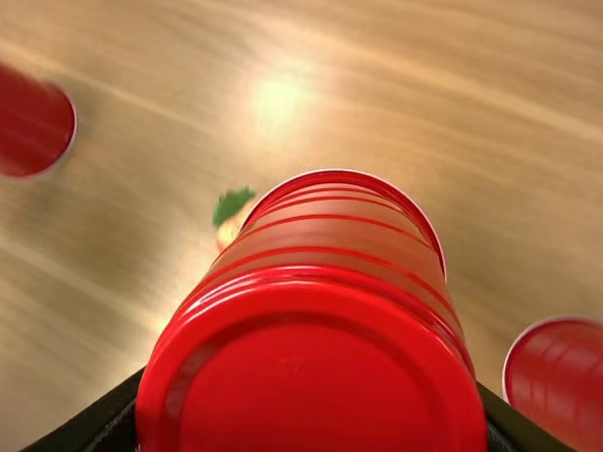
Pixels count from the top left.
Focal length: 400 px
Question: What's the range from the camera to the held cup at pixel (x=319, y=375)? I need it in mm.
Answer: I'd say 67 mm.

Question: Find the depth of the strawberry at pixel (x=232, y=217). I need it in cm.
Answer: 28.2 cm, roughly.

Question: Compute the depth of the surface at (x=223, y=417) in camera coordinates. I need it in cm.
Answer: Depth: 7.0 cm.

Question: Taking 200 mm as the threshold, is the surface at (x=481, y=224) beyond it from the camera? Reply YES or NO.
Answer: YES.

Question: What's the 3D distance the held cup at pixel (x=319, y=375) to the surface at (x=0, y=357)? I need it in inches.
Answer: It comes to 15.0 in.

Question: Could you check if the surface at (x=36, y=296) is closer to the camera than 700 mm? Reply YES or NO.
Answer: YES.

